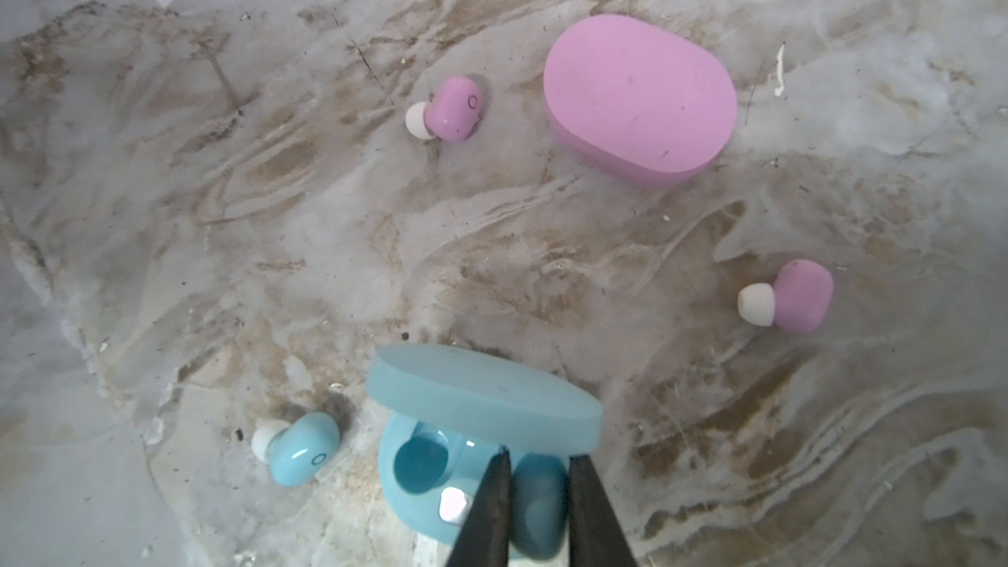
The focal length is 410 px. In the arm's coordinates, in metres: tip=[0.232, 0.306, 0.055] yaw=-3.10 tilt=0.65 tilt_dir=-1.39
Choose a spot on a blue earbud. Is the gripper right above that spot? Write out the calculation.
Blue earbud: pixel (538, 511)
Going straight down, the gripper lands at: (534, 474)
Gap right in the picture ~ 0.002 m
Gap up in the picture ~ -0.003 m
Picture right, in the arm's axes = (cos(yaw), sin(yaw)) = (cos(-3.10), sin(-3.10)) = (-0.999, -0.042)
Picture up, in the arm's axes = (-sin(yaw), cos(yaw)) = (0.042, -0.999)
Move = gap right * picture right + gap up * picture up = 0.002 * (-0.999, -0.042) + (-0.003) * (0.042, -0.999) = (-0.002, 0.003) m
Goal = tip + move = (0.232, 0.306) + (-0.002, 0.003) = (0.230, 0.309) m
Length of the move = sqrt((-0.002)**2 + 0.003**2) = 0.004 m
Lined up (within 0.02 m)? 0.004 < 0.02, so yes
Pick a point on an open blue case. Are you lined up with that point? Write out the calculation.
Open blue case: pixel (403, 511)
Going straight down, the gripper lands at: (534, 474)
Gap right in the picture ~ -0.040 m
Gap up in the picture ~ -0.016 m
Picture right, in the arm's axes = (cos(yaw), sin(yaw)) = (cos(-3.10), sin(-3.10)) = (-0.999, -0.042)
Picture up, in the arm's axes = (-sin(yaw), cos(yaw)) = (0.042, -0.999)
Move = gap right * picture right + gap up * picture up = -0.040 * (-0.999, -0.042) + (-0.016) * (0.042, -0.999) = (0.039, 0.018) m
Goal = tip + move = (0.232, 0.306) + (0.039, 0.018) = (0.271, 0.324) m
Length of the move = sqrt(0.039**2 + 0.018**2) = 0.043 m
Lined up (within 0.02 m)? 0.043 >= 0.02, so no
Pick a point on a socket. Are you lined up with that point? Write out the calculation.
Socket: pixel (418, 463)
Going straight down, the gripper lands at: (534, 474)
Gap right in the picture ~ -0.036 m
Gap up in the picture ~ -0.005 m (measured in the arm's xy plane; from this camera angle, the point appears above the landing spot)
Picture right, in the arm's axes = (cos(yaw), sin(yaw)) = (cos(-3.10), sin(-3.10)) = (-0.999, -0.042)
Picture up, in the arm's axes = (-sin(yaw), cos(yaw)) = (0.042, -0.999)
Move = gap right * picture right + gap up * picture up = -0.036 * (-0.999, -0.042) + (-0.005) * (0.042, -0.999) = (0.036, 0.007) m
Goal = tip + move = (0.232, 0.306) + (0.036, 0.007) = (0.268, 0.313) m
Length of the move = sqrt(0.036**2 + 0.007**2) = 0.037 m
Lined up (within 0.02 m)? 0.037 >= 0.02, so no
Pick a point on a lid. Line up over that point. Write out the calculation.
Lid: pixel (484, 399)
Going straight down, the gripper lands at: (534, 474)
Gap right in the picture ~ -0.009 m
Gap up in the picture ~ 0.017 m
Picture right, in the arm's axes = (cos(yaw), sin(yaw)) = (cos(-3.10), sin(-3.10)) = (-0.999, -0.042)
Picture up, in the arm's axes = (-sin(yaw), cos(yaw)) = (0.042, -0.999)
Move = gap right * picture right + gap up * picture up = -0.009 * (-0.999, -0.042) + 0.017 * (0.042, -0.999) = (0.010, -0.017) m
Goal = tip + move = (0.232, 0.306) + (0.010, -0.017) = (0.242, 0.289) m
Length of the move = sqrt(0.010**2 + (-0.017)**2) = 0.01972 m
Lined up to begin with (within 0.02 m)? 0.01972 < 0.02, so yes
